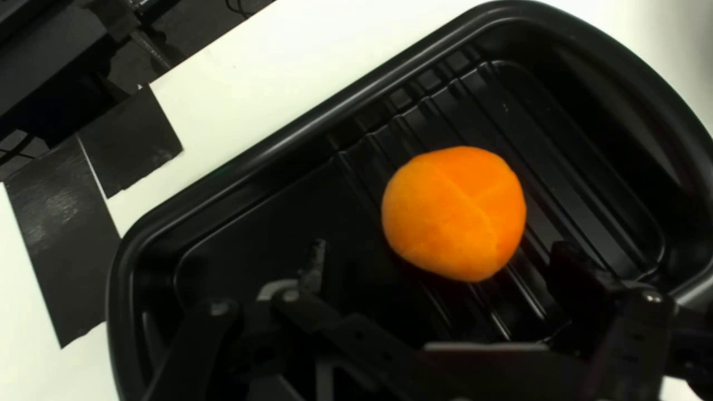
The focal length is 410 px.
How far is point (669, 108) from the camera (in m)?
0.166
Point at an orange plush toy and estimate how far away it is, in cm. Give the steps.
Position in the image: (458, 214)
Opposite edges: (386, 186), (523, 234)
Span in the image = sqrt((523 - 386)^2 + (234 - 186)^2) = 145 px
Actual span: about 5.6 cm
Depth = focal length * actual span / span in the image = 410 * 5.6 / 145 = 15.8 cm
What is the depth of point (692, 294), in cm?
15.0
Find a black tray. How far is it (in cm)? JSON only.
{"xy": [278, 147], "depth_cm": 18.2}
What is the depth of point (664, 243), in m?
0.176
